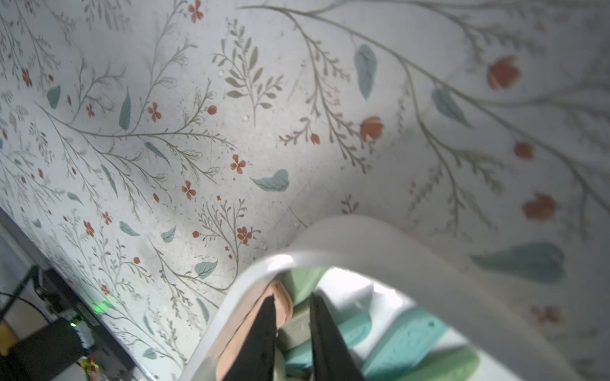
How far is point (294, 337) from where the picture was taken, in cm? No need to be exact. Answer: 15
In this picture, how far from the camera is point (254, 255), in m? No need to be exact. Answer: 0.16
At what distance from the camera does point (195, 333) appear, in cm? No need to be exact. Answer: 21
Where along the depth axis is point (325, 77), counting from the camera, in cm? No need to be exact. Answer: 11
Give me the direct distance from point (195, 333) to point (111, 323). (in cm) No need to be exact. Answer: 16
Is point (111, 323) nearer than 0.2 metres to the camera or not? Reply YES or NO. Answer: NO.
